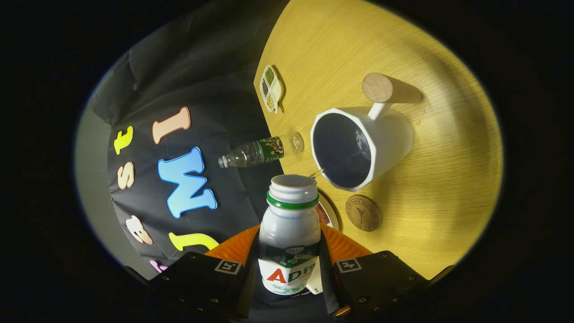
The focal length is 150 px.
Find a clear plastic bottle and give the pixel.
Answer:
[260, 153]

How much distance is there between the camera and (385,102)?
71 mm

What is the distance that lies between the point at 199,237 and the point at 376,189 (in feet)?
2.396

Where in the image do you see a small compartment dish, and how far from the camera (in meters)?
(271, 89), 0.444 meters

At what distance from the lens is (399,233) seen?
0.184 metres

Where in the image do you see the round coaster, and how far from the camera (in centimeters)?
[363, 213], 24.8 centimeters

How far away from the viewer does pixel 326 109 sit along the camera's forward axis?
28.0 centimetres

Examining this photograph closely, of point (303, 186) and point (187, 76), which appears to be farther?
point (187, 76)

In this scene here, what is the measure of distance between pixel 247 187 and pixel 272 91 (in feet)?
1.494

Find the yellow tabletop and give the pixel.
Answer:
(448, 188)

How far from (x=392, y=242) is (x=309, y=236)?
0.767ft

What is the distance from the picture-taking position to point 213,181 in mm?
595

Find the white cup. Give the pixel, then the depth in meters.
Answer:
(385, 139), 0.103 meters

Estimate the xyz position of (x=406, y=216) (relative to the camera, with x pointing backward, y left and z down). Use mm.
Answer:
(-169, -188, 92)

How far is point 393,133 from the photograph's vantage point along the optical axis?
0.111m

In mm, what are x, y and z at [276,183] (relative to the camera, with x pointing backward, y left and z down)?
(-103, 10, 13)

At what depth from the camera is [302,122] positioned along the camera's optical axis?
37.7 centimetres

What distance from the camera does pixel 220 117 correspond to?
66.0 cm

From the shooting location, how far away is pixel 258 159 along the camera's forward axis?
34.0 cm

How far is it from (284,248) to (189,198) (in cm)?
66.6

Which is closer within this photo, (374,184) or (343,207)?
(374,184)
